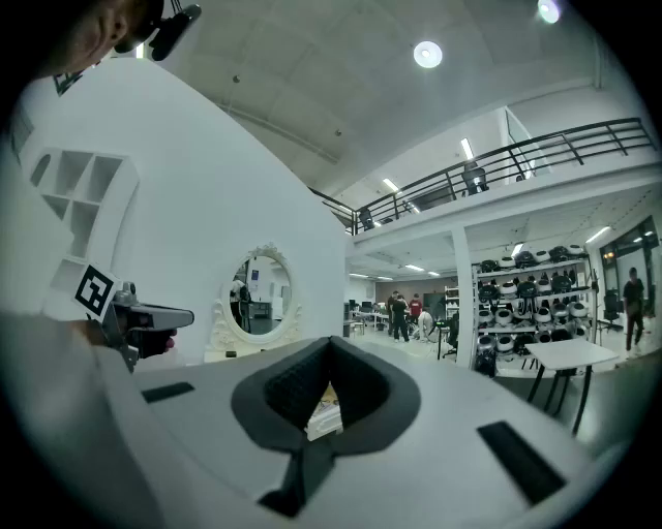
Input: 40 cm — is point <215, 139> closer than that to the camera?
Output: No.
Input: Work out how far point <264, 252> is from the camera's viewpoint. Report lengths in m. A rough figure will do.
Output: 1.05 m.
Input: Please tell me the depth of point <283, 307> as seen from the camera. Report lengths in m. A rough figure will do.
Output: 1.16 m.
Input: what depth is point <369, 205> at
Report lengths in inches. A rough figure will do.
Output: 157 in.
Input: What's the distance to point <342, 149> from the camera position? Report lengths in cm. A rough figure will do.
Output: 414 cm.
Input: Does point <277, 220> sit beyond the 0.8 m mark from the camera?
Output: Yes.
